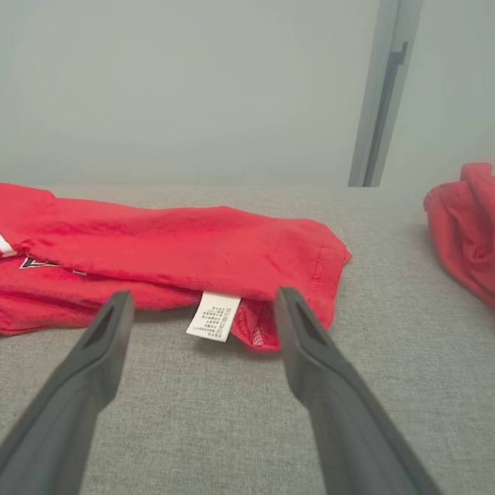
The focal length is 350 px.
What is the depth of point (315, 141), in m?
0.685
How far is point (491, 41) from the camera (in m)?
0.547
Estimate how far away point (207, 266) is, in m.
0.234
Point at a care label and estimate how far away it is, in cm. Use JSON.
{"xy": [214, 316], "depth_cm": 20.8}
